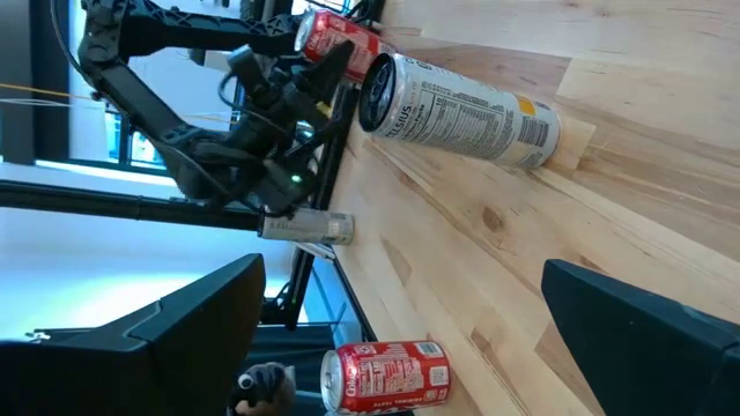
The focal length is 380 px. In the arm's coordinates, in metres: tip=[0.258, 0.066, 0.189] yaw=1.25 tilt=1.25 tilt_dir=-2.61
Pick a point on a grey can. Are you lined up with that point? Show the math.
Grey can: pixel (430, 108)
Going straight down, the gripper lands: right of the image
Offset right in the image: about -0.087 m
Offset up in the image: about 0.125 m
Image right, in the arm's axes = (cos(yaw), sin(yaw)) = (cos(1.25), sin(1.25)) = (0.315, 0.949)
Image up, in the arm's axes = (-sin(yaw), cos(yaw)) = (-0.949, 0.315)
Move = offset right * image right + offset up * image up = -0.087 * (0.315, 0.949) + 0.125 * (-0.949, 0.315) = (-0.146, -0.043) m
New position = tip + move = (0.258, 0.066) + (-0.146, -0.043) = (0.112, 0.023) m
Distance to move = sqrt((-0.146)^2 + (-0.043)^2) = 0.152 m
Lined up (within 0.02 m)? 0.152 >= 0.02, so no
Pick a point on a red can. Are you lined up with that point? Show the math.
Red can: pixel (384, 377)
Going straight down, the gripper lands: right of the image
Offset right in the image: about -0.247 m
Offset up in the image: about -0.059 m
Image right, in the arm's axes = (cos(yaw), sin(yaw)) = (cos(1.25), sin(1.25)) = (0.315, 0.949)
Image up, in the arm's axes = (-sin(yaw), cos(yaw)) = (-0.949, 0.315)
Move = offset right * image right + offset up * image up = -0.247 * (0.315, 0.949) + (-0.059) * (-0.949, 0.315) = (-0.022, -0.253) m
New position = tip + move = (0.258, 0.066) + (-0.022, -0.253) = (0.236, -0.187) m
Distance to move = sqrt((-0.022)^2 + (-0.253)^2) = 0.254 m
Lined up (within 0.02 m)? 0.254 >= 0.02, so no
